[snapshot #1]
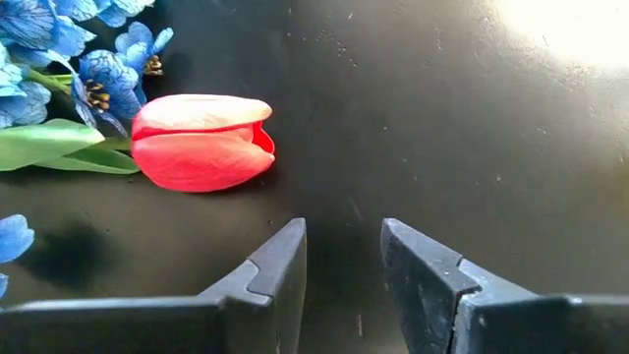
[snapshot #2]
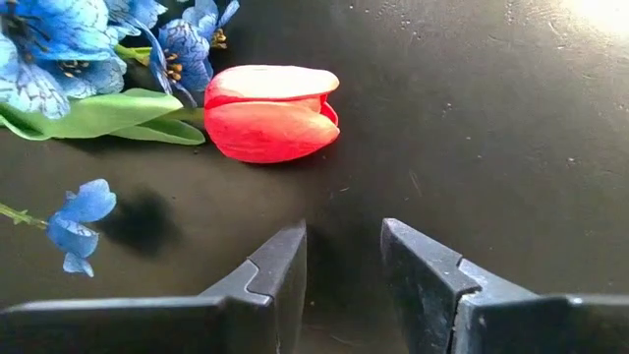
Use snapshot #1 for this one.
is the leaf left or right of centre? left
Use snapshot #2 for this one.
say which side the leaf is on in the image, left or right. left
